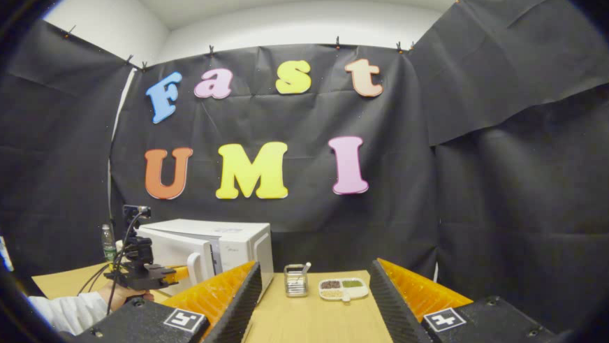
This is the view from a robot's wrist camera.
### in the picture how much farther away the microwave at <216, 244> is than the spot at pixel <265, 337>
0.185 m

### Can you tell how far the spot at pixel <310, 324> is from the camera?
0.441 m

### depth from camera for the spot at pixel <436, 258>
0.842 m

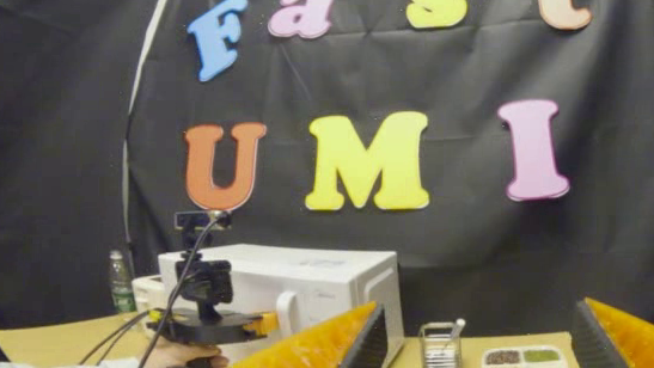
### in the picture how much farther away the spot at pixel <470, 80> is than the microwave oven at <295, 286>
0.336 m

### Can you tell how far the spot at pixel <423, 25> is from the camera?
1.004 m

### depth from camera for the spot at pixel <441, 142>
0.967 m

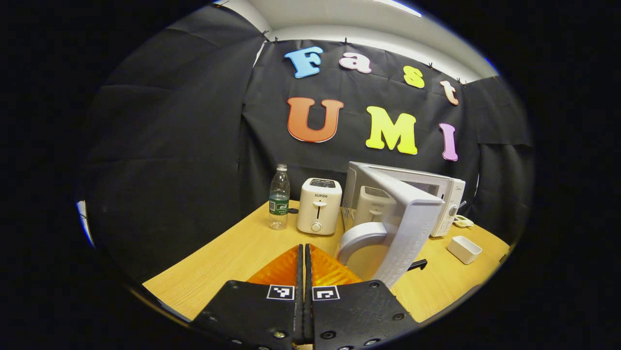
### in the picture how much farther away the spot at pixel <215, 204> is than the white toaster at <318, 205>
0.274 m

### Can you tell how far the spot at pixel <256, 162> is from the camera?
0.807 m

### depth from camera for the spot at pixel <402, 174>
0.360 m

